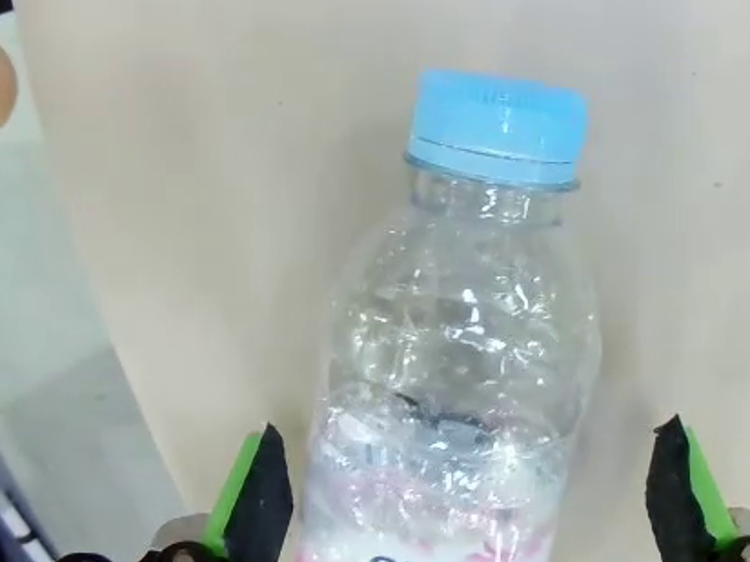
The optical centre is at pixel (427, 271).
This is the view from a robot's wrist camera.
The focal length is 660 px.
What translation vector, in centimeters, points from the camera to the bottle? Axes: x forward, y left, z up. (11.4, -0.5, -1.1)
